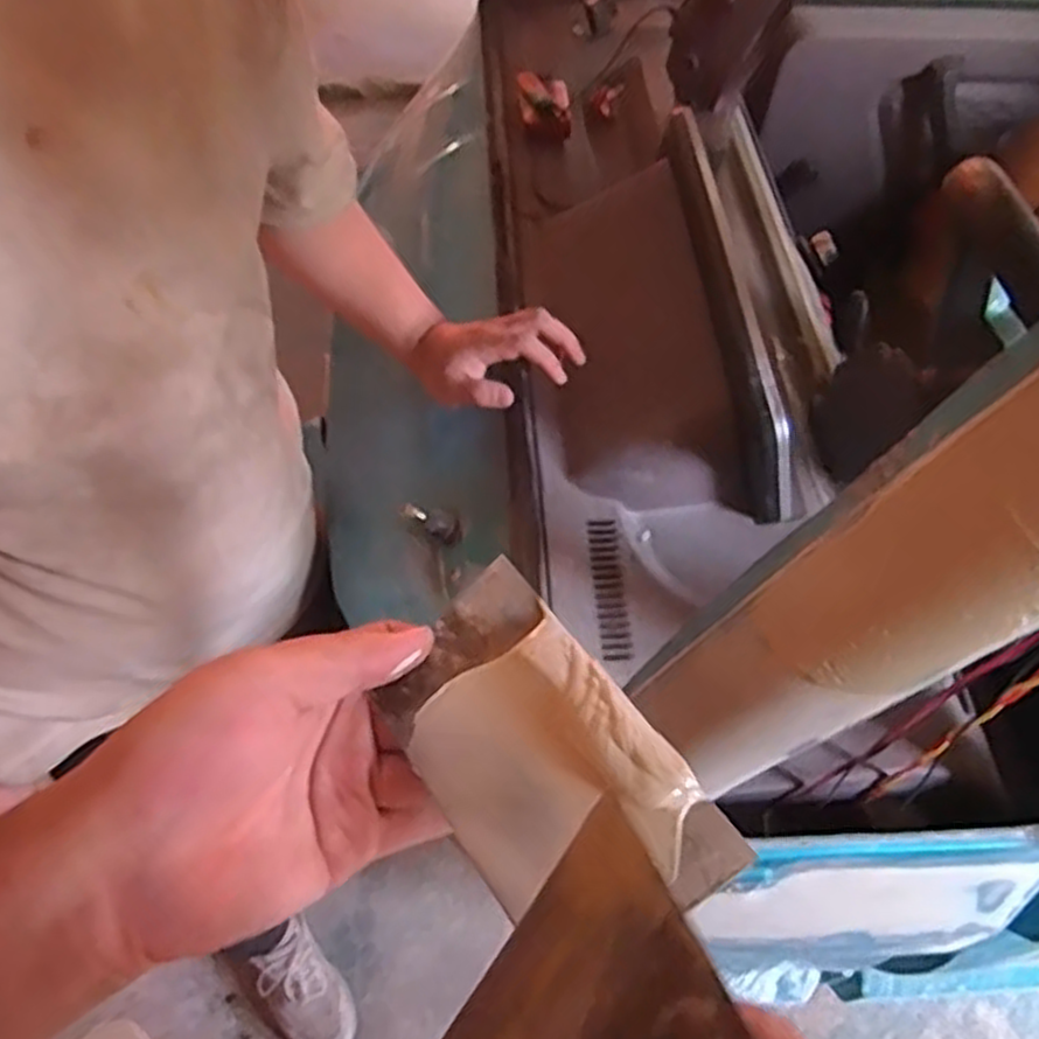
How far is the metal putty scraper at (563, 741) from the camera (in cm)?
29.8
